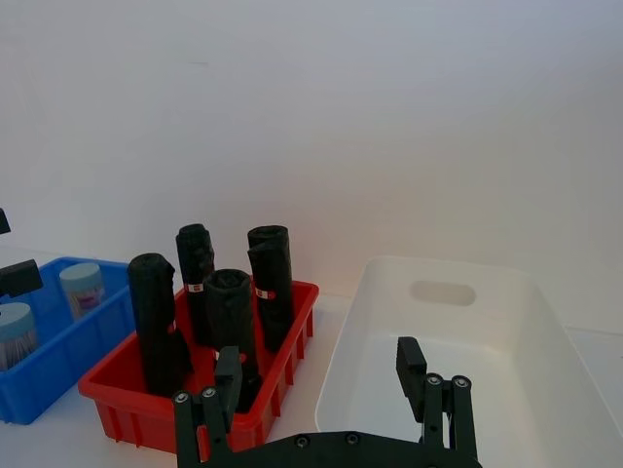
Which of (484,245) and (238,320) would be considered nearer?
(238,320)

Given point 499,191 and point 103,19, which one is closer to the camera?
point 499,191

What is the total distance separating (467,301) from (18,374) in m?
0.493

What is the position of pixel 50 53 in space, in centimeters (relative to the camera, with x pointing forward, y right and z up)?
(59.4, -40.7, 28.3)

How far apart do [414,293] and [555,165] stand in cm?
23.1

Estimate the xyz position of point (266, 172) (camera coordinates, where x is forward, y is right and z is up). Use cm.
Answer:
(57.2, -6.5, 9.3)

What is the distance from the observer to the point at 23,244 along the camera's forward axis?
0.785m

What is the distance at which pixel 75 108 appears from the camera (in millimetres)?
620

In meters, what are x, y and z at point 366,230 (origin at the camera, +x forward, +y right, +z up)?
(0.566, 0.083, 0.006)

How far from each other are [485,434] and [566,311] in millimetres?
259

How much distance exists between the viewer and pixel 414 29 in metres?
0.448

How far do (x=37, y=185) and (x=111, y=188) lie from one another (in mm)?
170

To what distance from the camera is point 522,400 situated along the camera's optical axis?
0.400 meters

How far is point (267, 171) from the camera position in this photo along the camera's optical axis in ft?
1.876

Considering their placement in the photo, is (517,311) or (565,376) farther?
(517,311)

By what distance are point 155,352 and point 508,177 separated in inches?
18.17

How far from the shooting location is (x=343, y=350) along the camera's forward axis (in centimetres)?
35.6

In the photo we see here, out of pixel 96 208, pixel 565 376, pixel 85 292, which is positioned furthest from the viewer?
pixel 96 208

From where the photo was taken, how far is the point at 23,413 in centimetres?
38.4

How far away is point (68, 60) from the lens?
591mm

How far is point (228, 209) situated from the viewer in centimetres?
61.6

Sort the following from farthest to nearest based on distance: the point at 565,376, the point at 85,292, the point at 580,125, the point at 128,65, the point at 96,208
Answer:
the point at 96,208 → the point at 128,65 → the point at 85,292 → the point at 580,125 → the point at 565,376

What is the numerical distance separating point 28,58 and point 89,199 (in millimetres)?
237
